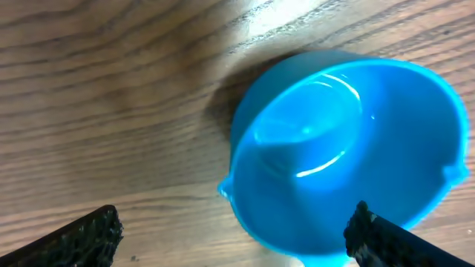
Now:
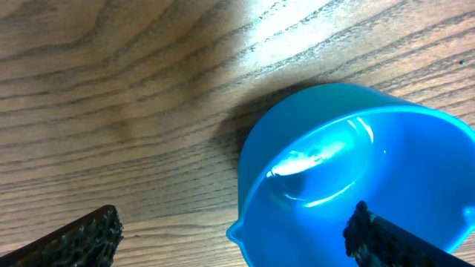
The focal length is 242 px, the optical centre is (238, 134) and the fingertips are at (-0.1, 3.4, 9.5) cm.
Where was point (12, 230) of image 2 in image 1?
[15, 200]
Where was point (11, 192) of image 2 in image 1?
[12, 162]
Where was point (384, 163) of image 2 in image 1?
[371, 128]
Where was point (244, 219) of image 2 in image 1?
[234, 175]
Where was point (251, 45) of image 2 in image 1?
[242, 14]
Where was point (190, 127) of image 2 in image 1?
[184, 97]
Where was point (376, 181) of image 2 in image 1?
[364, 148]
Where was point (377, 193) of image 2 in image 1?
[365, 160]
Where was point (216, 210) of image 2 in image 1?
[210, 181]
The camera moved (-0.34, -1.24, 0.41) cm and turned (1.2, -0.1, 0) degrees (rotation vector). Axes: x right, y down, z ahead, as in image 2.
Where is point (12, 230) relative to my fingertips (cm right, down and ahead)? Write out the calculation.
Match in image 1: (15, 200)
Lens distortion: small
Without the rotation = (15, 200) rotated by (-1.2, 0.1, 0) degrees = (14, 205)
Parallax in y = 205 − 230 = -25 px
Pixels from centre = 205 − 134 = 71 px
Depth = (focal length × move down − pixels from centre × move ahead) / parallax = (242 × (-1.24) − 71 × 0.41) / (-25) = (-300.08 − 29.11) / (-25) = -329.19 / (-25) = 13.2 cm
Right of the camera = (x − centre x) × depth / focal length = (12 − 238) × 13.2 / 242 = -12.3 cm
Down from the camera = (y − centre y) × depth / focal length = (230 − 134) × 13.2 / 242 = 5.2 cm
From the fingertips = (right, down, depth) − fingertips = (-12.3, 5.2, 13.2) − (-0.1, 3.4, 9.5) = (-12.2, 1.8, 3.7) cm
Between the fingers? no
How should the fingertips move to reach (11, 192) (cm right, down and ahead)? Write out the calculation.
Match in image 1: (12, 162)
Lens distortion: small
Without the rotation = (12, 162) rotated by (-1.2, 0.1, 0) degrees = (12, 167)
Parallax in y = 167 − 192 = -25 px
Pixels from centre = 167 − 134 = 33 px
Depth = (focal length × move down − pixels from centre × move ahead) / parallax = (242 × (-1.24) − 33 × 0.41) / (-25) = (-300.08 − 13.53) / (-25) = -313.61 / (-25) = 12.5 cm
Right of the camera ≈ -11.9 cm
Down from the camera ≈ 3.1 cm
From the fingertips = (right, down, depth) − fingertips = (-11.9, 3.1, 12.5) − (-0.1, 3.4, 9.5) = (-11.8, -0.3, 3.0) cm
Between the fingers? no
